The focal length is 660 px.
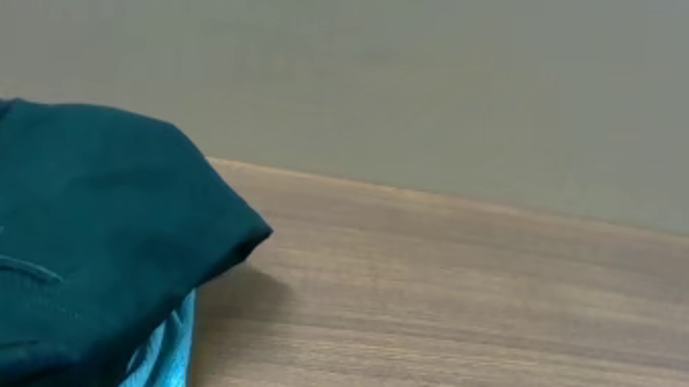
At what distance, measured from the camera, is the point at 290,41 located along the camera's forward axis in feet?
1.896

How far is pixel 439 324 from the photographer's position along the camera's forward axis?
439 mm

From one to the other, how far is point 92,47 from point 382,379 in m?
0.392

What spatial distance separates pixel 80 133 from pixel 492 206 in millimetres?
381

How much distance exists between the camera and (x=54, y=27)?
57.4 cm

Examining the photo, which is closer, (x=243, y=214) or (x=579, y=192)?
(x=243, y=214)

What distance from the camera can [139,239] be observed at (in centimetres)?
32.8

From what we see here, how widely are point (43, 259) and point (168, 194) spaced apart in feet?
0.254

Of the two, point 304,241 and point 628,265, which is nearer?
point 304,241

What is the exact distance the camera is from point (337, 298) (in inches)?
17.53

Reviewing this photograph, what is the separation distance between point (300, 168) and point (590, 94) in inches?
10.58

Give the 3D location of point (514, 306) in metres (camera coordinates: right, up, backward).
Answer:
(0.124, -0.083, -0.478)

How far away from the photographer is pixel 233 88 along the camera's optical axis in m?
0.597

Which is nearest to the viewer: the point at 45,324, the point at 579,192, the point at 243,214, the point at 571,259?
the point at 45,324

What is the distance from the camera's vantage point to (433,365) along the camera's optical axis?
39.8 cm

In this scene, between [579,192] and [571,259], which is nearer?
[571,259]

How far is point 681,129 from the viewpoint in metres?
0.609

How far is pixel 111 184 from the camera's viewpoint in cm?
36.1

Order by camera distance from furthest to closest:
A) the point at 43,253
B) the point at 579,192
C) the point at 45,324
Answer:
the point at 579,192, the point at 43,253, the point at 45,324

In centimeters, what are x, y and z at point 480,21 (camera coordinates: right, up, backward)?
(11.3, 14.3, -56.8)

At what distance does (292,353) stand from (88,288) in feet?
0.438

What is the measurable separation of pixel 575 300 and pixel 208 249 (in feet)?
0.969

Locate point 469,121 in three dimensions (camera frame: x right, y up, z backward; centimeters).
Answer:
(11.4, 6.4, -60.8)
